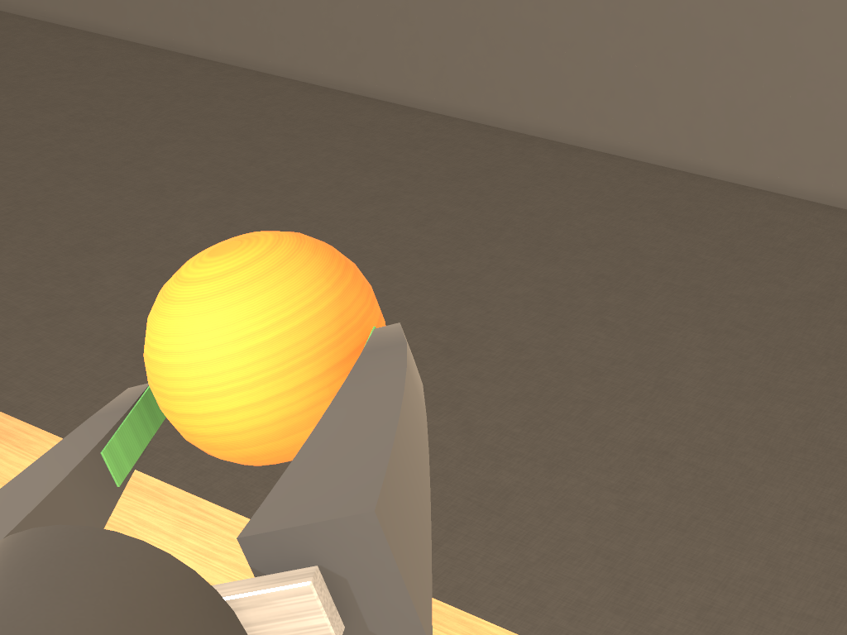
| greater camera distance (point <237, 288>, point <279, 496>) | point <237, 288> |
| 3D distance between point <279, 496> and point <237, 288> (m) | 0.09 |
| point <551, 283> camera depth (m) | 3.16 |
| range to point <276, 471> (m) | 2.41 |
